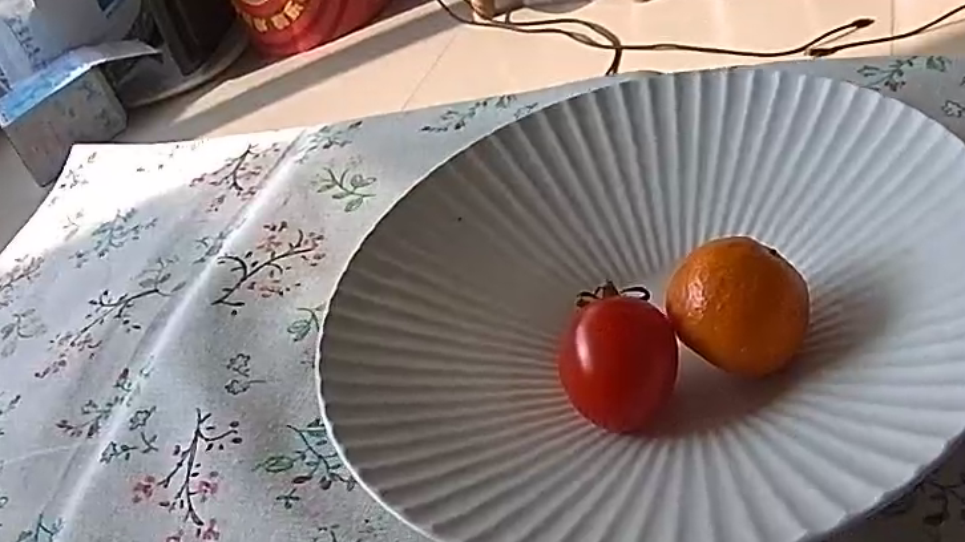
[request] To put the white ribbed plate at (x=895, y=180) dead centre, is aiming the camera a bit more to the right the correct fix? Return JSON.
[reply] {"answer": "yes"}
[request] Which side of the white ribbed plate at (x=895, y=180) would you tap to send it away from the middle of the picture, left or right? Return JSON.
[reply] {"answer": "left"}
